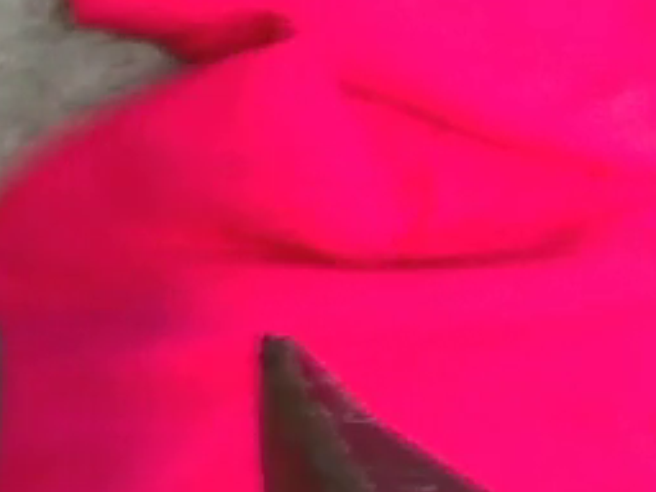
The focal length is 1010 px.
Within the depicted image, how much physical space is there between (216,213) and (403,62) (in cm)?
6.1

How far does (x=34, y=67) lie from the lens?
0.647 ft

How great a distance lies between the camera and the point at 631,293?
0.925ft

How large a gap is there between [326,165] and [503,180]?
65mm

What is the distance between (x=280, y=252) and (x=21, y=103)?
6.3 centimetres

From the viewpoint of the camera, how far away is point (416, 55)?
0.237 metres

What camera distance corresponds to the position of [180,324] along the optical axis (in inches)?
7.99

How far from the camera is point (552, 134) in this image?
0.879 feet

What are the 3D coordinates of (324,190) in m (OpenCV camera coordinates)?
(-0.001, -0.012, 0.214)

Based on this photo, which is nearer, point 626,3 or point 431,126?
point 431,126

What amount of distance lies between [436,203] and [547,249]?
0.038 meters

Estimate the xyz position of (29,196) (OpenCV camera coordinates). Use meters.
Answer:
(-0.060, -0.010, 0.195)

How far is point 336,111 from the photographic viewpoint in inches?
8.63

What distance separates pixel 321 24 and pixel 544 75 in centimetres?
7.8

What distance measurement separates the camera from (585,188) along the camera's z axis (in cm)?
27.9

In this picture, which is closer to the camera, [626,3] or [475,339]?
[475,339]

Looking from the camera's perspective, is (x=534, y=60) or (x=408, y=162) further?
(x=534, y=60)

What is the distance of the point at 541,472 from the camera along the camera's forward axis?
0.872 feet

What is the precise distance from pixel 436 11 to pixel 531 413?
0.338 feet

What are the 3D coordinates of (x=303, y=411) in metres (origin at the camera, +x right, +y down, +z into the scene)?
(-0.003, 0.018, 0.111)

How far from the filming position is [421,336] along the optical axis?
243 mm
